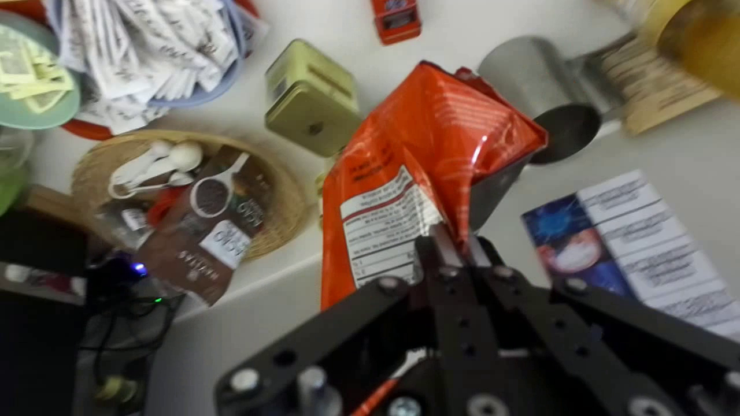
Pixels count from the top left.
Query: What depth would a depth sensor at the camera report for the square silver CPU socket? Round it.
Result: Square silver CPU socket not found.
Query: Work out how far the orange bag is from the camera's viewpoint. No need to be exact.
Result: ~170 mm.
